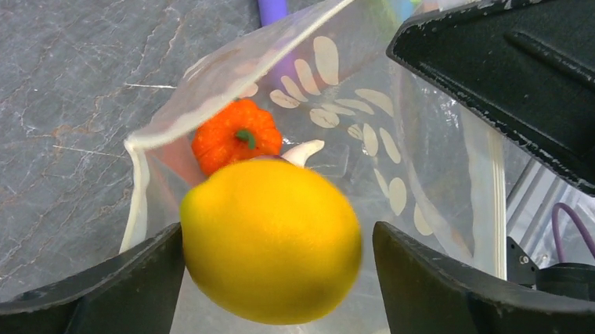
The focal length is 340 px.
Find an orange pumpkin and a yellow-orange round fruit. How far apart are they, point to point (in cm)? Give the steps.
Orange pumpkin: at (236, 137), depth ≈ 29.7 cm
Yellow-orange round fruit: at (271, 238), depth ≈ 12.3 cm
Offset across the image ≈ 7.4 cm
Depth offset = 29.7 − 12.3 = 17.4 cm
Distance = √(offset across the image² + depth offset²) = √(7.4² + 17.4²) = 18.9 cm
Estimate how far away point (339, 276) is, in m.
0.132
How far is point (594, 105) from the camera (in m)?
0.103
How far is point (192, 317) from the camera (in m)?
0.301
